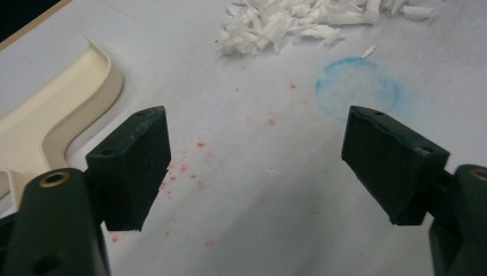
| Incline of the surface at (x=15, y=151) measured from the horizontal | 1° |
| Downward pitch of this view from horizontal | 55° |
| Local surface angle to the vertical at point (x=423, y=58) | 90° |
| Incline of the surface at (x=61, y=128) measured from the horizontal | 88° |
